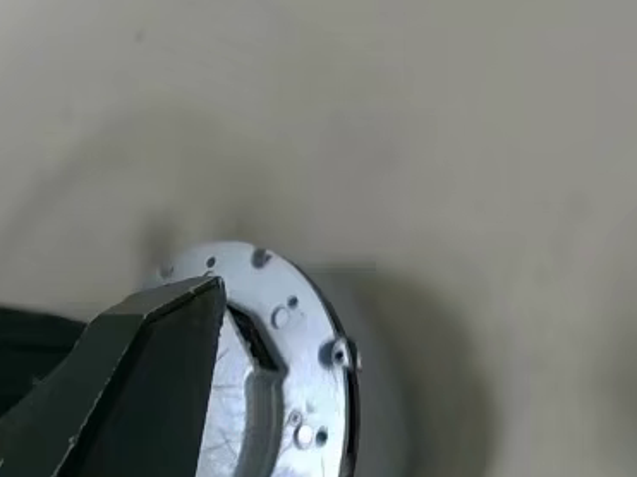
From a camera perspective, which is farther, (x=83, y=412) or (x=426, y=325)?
(x=426, y=325)

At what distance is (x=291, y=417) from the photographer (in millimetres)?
148

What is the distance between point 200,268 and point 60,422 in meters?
0.10

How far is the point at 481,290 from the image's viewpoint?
0.16 meters

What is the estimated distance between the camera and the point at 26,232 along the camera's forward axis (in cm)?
27.5

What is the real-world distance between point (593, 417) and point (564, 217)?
0.05 metres

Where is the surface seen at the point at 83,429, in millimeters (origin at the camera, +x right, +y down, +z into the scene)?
(-22, 18, 64)

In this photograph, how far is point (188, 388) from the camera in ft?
0.29

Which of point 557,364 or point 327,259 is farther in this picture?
point 327,259

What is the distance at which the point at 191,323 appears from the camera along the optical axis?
9.0 cm

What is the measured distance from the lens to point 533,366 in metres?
0.15

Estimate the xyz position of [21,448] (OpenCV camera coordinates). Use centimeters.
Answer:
(-2.7, 1.9, 6.3)

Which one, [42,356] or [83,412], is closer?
[83,412]

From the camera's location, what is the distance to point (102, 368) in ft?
0.23

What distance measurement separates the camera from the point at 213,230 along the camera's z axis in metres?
0.22

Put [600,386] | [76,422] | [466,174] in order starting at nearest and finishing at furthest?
[76,422] → [600,386] → [466,174]

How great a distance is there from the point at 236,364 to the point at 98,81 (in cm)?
17.5

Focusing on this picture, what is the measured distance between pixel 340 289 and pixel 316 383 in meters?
0.04

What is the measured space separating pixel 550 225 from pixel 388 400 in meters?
0.06

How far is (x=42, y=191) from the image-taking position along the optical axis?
0.28m

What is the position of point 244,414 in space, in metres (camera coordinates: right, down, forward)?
(-0.016, 0.038, 0.147)

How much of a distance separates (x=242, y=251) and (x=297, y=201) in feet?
0.13

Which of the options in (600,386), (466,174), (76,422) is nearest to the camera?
(76,422)
